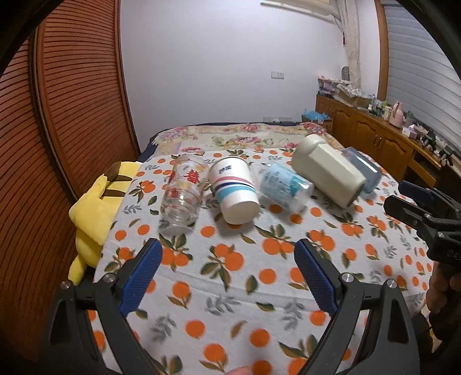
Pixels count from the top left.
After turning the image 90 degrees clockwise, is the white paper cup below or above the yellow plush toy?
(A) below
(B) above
A
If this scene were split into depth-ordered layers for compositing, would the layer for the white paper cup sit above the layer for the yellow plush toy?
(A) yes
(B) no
A
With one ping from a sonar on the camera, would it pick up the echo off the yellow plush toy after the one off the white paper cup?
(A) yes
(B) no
A
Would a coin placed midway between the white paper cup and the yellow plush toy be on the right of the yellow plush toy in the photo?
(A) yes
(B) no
A
